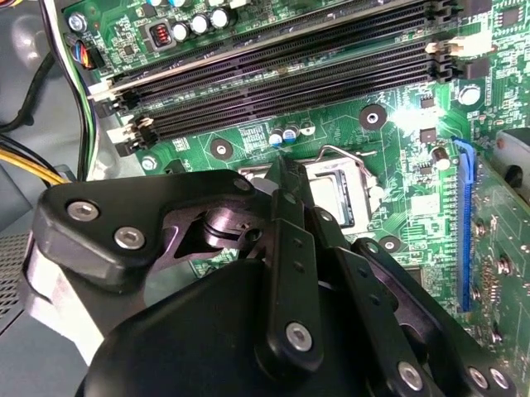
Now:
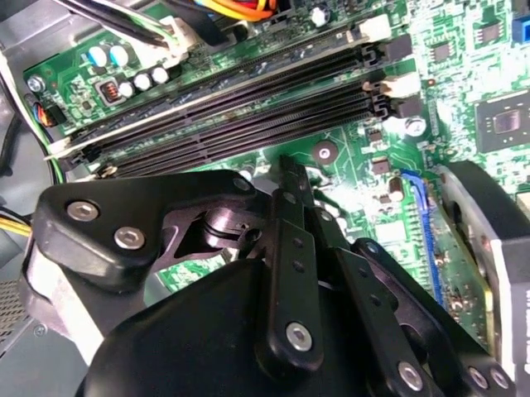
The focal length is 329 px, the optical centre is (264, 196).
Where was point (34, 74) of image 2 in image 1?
[76, 12]
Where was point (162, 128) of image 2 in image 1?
[208, 79]
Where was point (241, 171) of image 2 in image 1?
[283, 132]
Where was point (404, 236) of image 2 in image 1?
[438, 209]
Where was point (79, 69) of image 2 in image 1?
[127, 9]
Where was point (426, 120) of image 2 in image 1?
[481, 88]
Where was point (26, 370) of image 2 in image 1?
hidden
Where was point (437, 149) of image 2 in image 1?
[487, 120]
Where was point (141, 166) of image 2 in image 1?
[180, 119]
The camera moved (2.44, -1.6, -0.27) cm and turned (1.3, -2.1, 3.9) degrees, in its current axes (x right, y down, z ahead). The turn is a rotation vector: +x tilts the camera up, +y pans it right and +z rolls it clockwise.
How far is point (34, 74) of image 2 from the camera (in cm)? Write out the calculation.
Same point in image 1: (76, 12)
Lens distortion: small
Corrected for the turn = (76, 12) rotated by (-1.3, 2.1, -3.9) degrees = (82, 38)
Shift in x = 82 - 34 = 48 px
Pixels from centre = 82 - 264 = -182 px
Depth = (focal length * move right - pixels from centre * move ahead) / shift = (329 * 2.44 - (-182) * (-0.27)) / 48 = (802.76 - 49.14) / 48 = 753.62 / 48 = 15.7 cm
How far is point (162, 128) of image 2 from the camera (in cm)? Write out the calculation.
Same point in image 1: (208, 79)
Lens distortion: small
Corrected for the turn = (208, 79) rotated by (-1.3, 2.1, -3.9) degrees = (213, 92)
Shift in x = 213 - 162 = 51 px
Pixels from centre = 213 - 264 = -51 px
Depth = (focal length * move right - pixels from centre * move ahead) / shift = (329 * 2.44 - (-51) * (-0.27)) / 51 = (802.76 - 13.77) / 51 = 788.99 / 51 = 15.5 cm
